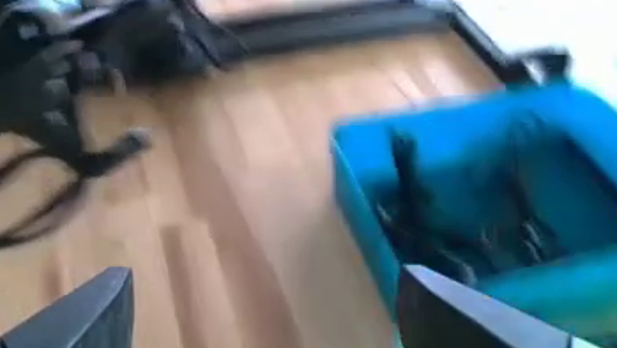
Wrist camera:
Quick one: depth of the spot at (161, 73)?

65.0 cm

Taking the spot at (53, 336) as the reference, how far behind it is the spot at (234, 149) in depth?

51.4 cm

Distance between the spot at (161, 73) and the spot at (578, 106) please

43.0 cm

